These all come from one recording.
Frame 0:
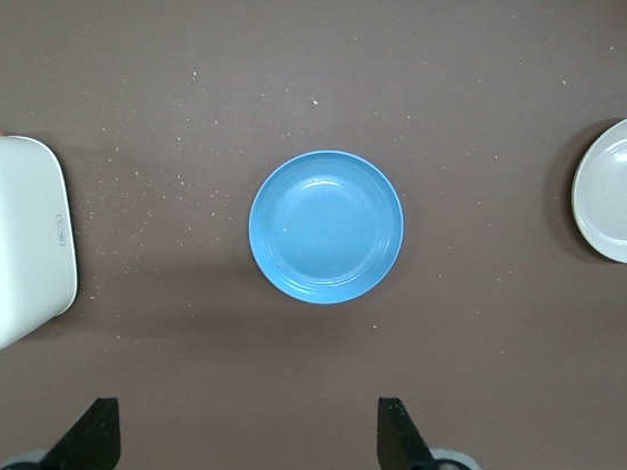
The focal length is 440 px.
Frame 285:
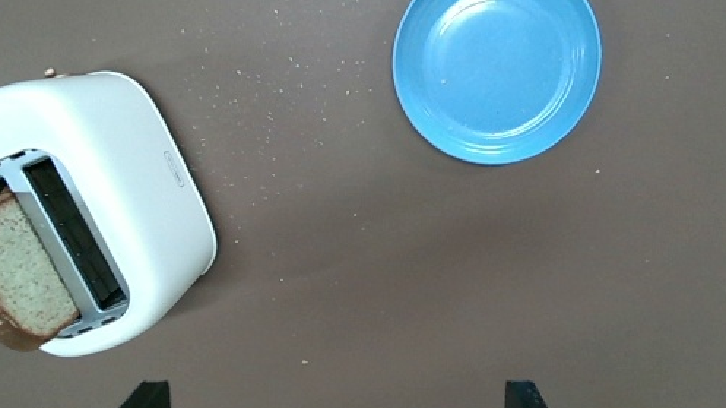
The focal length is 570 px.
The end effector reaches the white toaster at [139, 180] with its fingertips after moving 0.189 metres left, 0.033 metres up and 0.314 metres forward.
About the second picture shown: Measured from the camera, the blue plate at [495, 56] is 0.551 metres away.
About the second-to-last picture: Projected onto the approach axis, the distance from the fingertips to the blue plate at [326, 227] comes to 0.416 metres.
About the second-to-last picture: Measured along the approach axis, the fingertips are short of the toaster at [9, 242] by 0.264 metres.
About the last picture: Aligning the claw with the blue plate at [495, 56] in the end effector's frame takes 0.126 metres right and 0.147 metres up.
